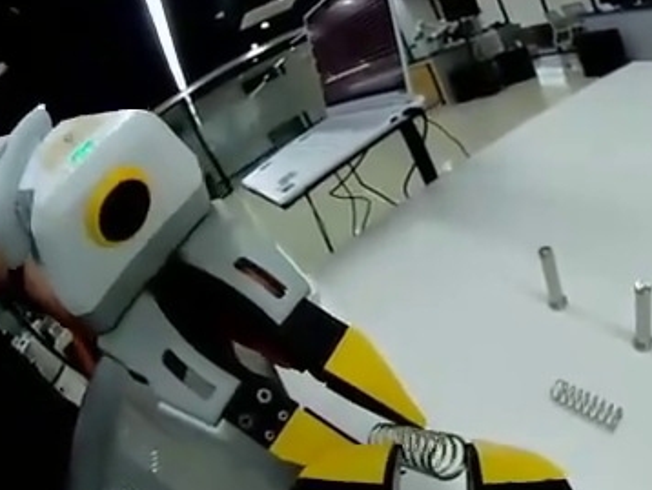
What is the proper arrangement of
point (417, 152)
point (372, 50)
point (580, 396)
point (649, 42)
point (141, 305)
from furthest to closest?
point (649, 42) > point (417, 152) > point (372, 50) > point (580, 396) > point (141, 305)

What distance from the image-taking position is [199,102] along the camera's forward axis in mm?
5903

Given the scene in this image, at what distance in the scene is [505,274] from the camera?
348mm

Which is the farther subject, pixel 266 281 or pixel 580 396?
pixel 580 396

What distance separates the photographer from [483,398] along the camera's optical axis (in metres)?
0.25

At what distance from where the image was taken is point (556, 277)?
0.26 meters

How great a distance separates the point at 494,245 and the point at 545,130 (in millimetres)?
373

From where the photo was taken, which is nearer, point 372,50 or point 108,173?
point 108,173

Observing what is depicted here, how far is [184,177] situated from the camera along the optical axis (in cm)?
14.1

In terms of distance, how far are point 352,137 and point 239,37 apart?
19.795ft

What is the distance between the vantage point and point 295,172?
1.863 feet

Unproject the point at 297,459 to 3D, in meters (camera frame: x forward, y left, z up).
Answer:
(0.122, 0.014, -0.075)

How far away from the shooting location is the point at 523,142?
605 mm

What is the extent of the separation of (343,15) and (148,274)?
24.37 inches

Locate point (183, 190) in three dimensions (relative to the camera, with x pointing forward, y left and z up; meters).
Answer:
(0.142, 0.056, 0.021)

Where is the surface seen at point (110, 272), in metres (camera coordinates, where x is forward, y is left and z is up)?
(0.124, 0.079, -0.008)

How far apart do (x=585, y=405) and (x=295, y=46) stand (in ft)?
21.45

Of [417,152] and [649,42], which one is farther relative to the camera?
[649,42]

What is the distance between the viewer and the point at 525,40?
4.33 m

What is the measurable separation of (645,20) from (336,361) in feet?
15.83

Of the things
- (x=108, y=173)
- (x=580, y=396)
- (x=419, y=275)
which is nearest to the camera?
(x=108, y=173)

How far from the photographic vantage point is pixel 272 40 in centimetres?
577.2

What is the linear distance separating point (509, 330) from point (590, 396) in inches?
3.92
